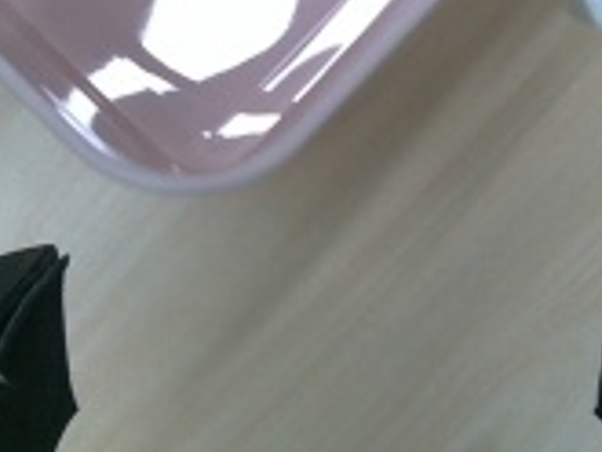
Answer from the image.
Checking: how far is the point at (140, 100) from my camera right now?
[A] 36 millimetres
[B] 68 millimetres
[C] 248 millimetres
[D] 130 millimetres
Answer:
[C]
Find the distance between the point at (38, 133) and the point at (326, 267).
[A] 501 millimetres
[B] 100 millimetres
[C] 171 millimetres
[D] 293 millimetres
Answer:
[B]
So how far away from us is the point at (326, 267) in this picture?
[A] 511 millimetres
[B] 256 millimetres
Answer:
[B]
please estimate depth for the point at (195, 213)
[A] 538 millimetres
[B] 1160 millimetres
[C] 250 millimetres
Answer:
[C]
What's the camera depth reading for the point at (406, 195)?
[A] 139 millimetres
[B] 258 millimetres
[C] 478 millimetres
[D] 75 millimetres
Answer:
[B]
